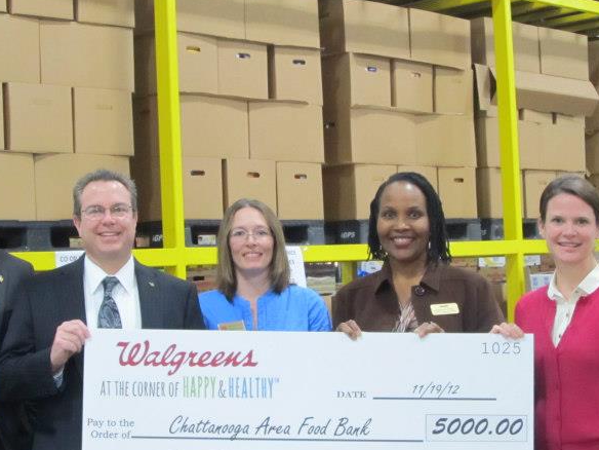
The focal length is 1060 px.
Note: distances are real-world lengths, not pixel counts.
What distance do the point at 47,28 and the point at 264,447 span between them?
2524mm

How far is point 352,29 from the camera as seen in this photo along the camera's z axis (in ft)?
19.6

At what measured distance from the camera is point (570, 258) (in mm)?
3137

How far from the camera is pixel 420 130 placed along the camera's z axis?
6.30 metres

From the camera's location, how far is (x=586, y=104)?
23.8 ft

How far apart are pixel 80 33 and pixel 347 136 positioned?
173cm

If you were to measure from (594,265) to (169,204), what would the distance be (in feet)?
7.89

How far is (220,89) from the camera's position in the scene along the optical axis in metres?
5.31

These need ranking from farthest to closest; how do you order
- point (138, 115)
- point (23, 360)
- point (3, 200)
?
point (138, 115), point (3, 200), point (23, 360)

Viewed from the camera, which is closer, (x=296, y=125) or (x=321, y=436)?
(x=321, y=436)

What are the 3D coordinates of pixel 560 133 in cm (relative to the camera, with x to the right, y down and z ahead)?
(174, -61, 714)

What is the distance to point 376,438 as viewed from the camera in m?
3.03

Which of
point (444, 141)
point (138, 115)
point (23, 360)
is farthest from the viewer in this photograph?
point (444, 141)

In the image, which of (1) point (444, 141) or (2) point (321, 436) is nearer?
(2) point (321, 436)

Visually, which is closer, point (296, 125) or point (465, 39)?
point (296, 125)

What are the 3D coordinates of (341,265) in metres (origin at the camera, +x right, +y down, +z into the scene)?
(0.25, 0.25, 6.52)

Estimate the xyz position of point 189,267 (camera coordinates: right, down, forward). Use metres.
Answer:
(-0.67, 0.26, 6.43)

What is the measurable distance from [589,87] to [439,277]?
4.56 metres

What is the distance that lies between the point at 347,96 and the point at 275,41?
59 cm

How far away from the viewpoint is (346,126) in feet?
19.5

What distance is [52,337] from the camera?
303 centimetres

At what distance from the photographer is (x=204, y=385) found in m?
3.03

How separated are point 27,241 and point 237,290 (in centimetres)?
159
